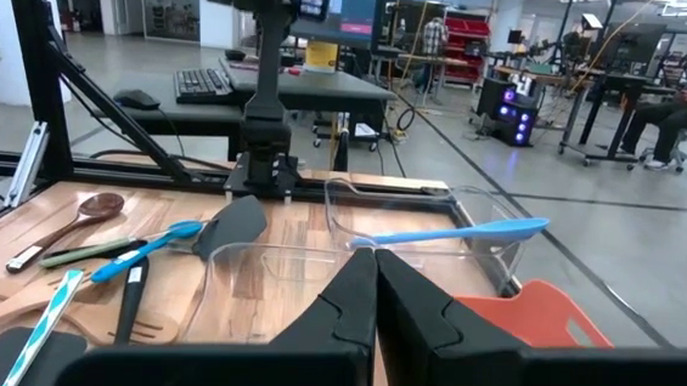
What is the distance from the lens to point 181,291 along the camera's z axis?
1.557 ft

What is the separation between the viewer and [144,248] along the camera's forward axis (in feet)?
1.64

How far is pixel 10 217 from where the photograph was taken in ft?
1.88

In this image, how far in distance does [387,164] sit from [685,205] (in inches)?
108.46

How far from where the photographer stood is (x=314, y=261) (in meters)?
0.57

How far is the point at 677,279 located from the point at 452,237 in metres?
2.71

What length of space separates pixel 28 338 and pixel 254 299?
0.22 m

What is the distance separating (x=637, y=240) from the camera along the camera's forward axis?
9.416 ft

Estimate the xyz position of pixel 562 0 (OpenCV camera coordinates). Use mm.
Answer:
(2804, -2469, 5108)

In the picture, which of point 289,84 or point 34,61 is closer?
point 34,61

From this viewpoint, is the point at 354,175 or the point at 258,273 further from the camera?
the point at 354,175

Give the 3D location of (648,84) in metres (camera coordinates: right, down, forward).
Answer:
(3.171, -1.130, 4.145)

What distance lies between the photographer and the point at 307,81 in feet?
3.91

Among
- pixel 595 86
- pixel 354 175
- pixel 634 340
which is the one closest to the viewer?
pixel 354 175

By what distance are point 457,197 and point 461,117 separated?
18.298 feet

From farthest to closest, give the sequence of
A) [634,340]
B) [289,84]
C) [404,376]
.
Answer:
1. [634,340]
2. [289,84]
3. [404,376]

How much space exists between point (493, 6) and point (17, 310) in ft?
20.05

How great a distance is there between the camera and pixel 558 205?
3316 millimetres

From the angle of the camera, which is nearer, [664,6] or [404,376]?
[404,376]

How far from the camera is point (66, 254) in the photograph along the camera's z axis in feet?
1.53

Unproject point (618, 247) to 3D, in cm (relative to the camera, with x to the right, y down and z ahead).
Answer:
(188.9, 37.3, 273.1)

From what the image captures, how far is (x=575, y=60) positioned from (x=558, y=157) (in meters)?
1.13

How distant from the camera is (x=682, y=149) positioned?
4.90 metres
